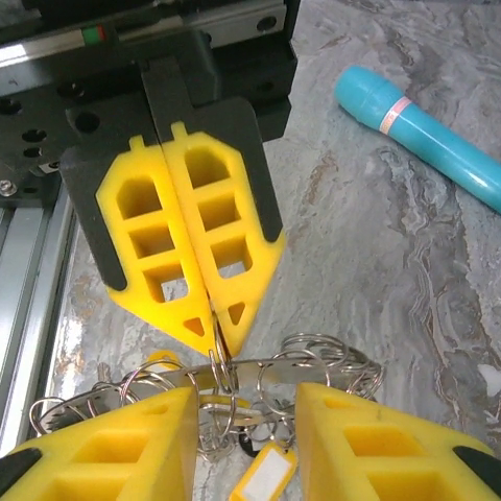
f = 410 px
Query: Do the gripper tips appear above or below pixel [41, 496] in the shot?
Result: Above
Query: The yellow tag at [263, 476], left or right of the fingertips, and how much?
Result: Right by 1.1 centimetres
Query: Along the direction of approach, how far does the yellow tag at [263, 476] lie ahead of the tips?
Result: Roughly 8.6 centimetres
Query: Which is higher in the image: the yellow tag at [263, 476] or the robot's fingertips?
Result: The robot's fingertips
